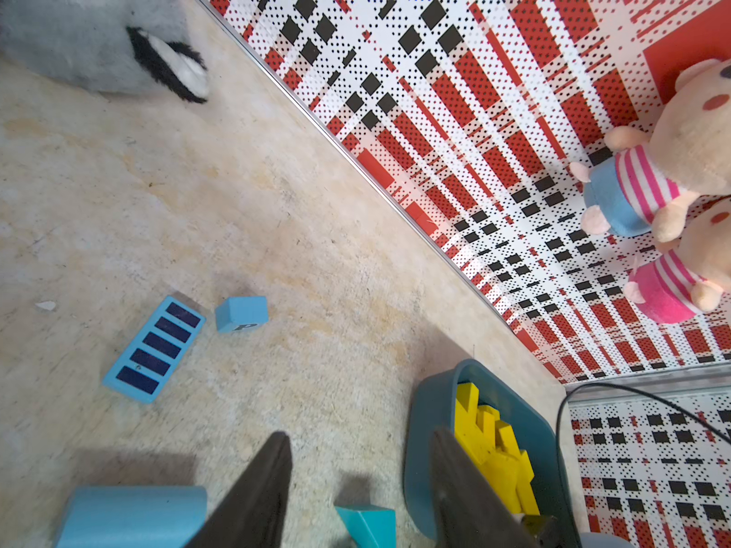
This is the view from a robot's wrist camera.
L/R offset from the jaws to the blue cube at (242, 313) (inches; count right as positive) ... -3.3
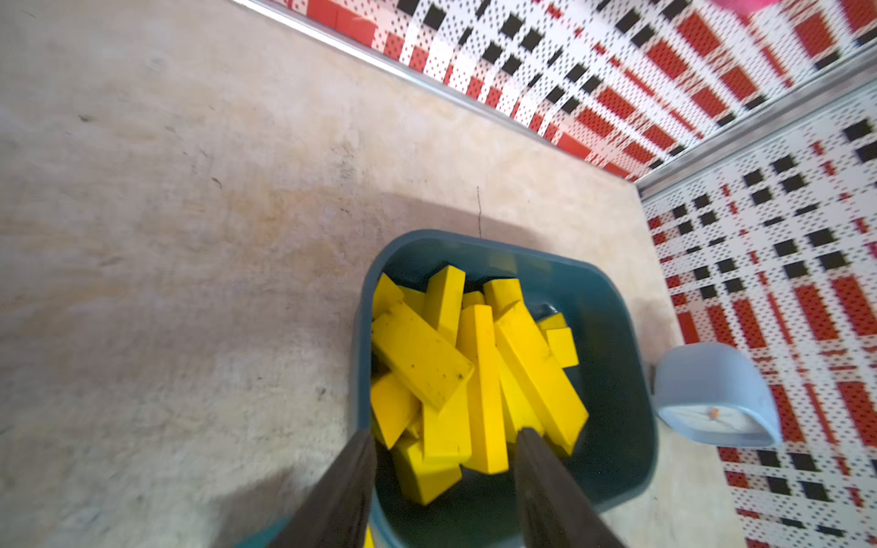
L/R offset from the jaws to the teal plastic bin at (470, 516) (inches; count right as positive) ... 0.6
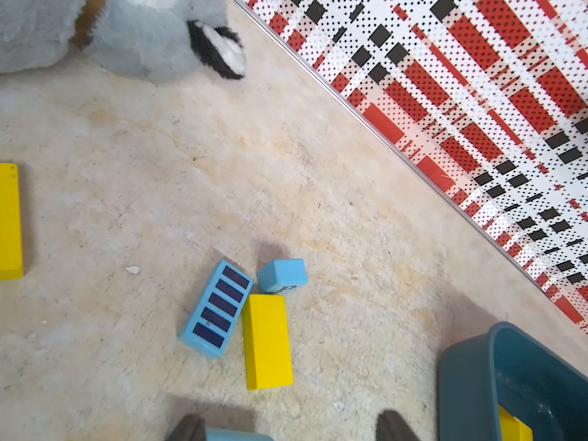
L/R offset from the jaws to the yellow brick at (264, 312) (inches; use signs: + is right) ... -0.7
